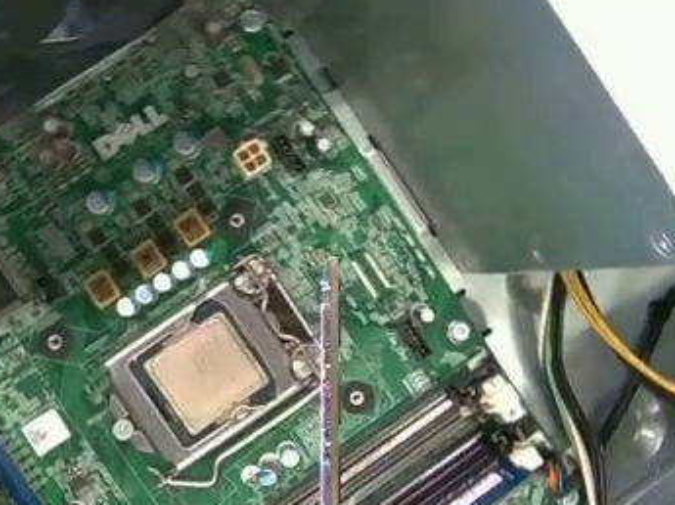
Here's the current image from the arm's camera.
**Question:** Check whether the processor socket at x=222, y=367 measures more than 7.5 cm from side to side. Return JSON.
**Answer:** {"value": false}

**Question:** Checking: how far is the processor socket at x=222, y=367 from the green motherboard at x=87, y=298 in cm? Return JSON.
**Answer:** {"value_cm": 5}

